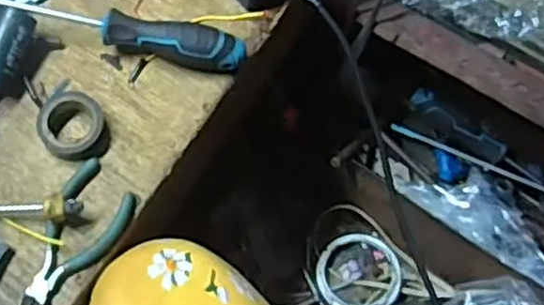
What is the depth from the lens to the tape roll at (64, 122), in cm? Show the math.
Edge pixels: (35, 125), (108, 125)
Real size across the line of sight ≈ 5.6 cm
Apparent size = 108 − 35 = 73 px
Focal length ≈ 700 px
Distance from the camera = focal length × real size ÷ apparent size = 700 × 5.6 ÷ 73 = 53.7 cm
